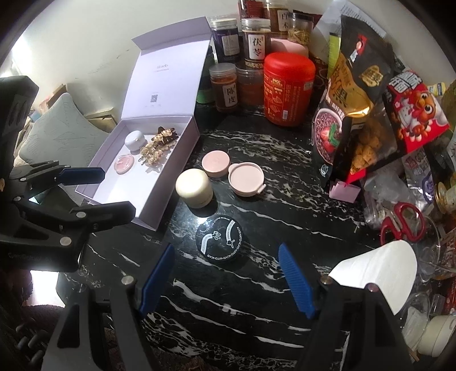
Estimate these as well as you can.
Output the position of the black round compact relative to the camera: x, y, z in cm, axes x forward, y left, z up.
(23.5, 1.0, -5.6)
From the gripper camera's point of view, where exactly is the red canister? Please answer with x, y, z in cm using the axes x forward, y left, z up.
(23.6, -11.0, 21.9)
